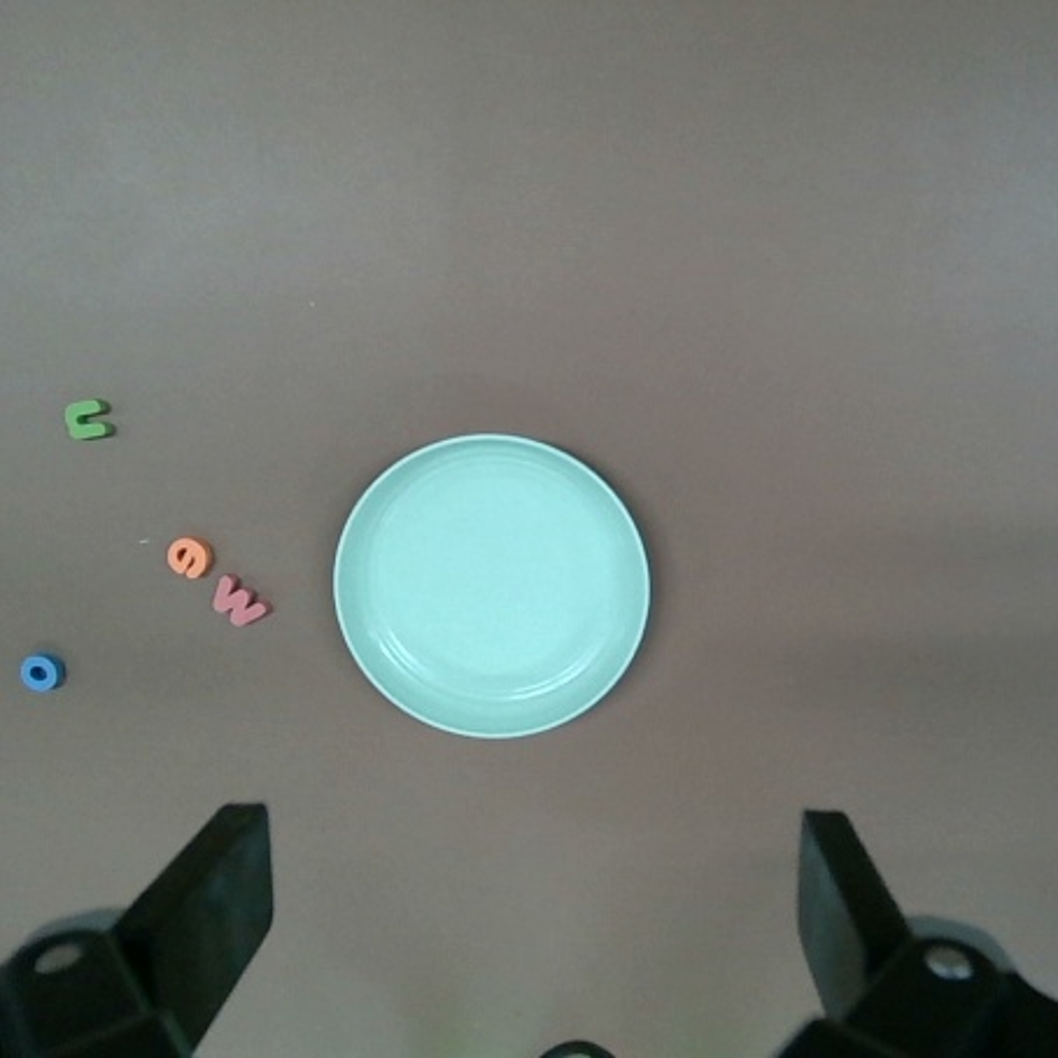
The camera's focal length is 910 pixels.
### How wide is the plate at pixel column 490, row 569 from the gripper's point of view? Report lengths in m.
roughly 0.198 m

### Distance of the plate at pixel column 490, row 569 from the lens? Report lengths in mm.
About 585 mm.

